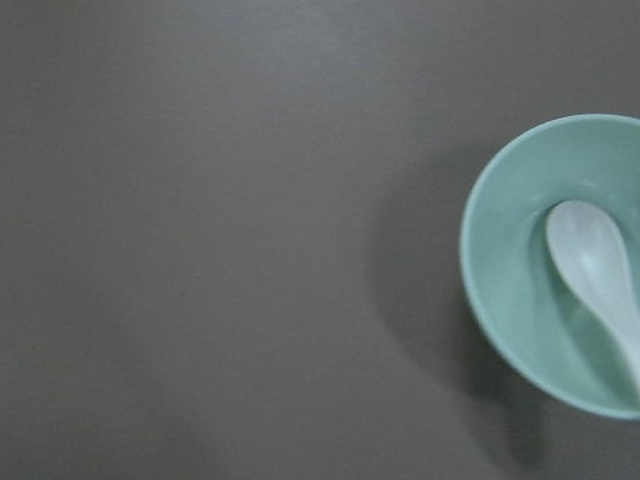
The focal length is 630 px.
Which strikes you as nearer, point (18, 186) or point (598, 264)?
point (598, 264)

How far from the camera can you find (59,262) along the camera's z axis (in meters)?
0.33

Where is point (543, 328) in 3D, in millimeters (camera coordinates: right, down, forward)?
(111, 44, 309)

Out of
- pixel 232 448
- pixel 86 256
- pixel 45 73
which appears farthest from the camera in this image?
pixel 45 73

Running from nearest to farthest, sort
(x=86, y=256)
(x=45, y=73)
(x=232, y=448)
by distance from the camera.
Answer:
(x=232, y=448) < (x=86, y=256) < (x=45, y=73)

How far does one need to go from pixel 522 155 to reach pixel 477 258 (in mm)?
51

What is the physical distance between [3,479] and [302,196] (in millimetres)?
200

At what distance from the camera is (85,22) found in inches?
14.08

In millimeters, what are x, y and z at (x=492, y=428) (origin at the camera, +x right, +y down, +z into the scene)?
(84, 92, 306)

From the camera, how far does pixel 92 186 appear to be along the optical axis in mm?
335

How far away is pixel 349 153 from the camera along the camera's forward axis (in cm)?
33.9

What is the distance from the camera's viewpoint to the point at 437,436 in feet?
1.00

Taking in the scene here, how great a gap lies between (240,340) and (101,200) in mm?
105

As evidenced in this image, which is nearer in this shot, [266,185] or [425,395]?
[425,395]

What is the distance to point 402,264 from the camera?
0.33 meters

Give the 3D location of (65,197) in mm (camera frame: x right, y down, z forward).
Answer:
(-135, -23, 333)

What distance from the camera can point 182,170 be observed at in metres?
0.34

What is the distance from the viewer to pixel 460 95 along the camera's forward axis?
1.136 feet

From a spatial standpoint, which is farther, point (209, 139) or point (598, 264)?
point (209, 139)

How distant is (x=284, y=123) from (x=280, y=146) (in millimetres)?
14

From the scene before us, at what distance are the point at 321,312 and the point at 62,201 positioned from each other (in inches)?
5.86

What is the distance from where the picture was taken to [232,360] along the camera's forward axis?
12.36 inches

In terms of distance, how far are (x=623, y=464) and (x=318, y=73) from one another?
254 millimetres
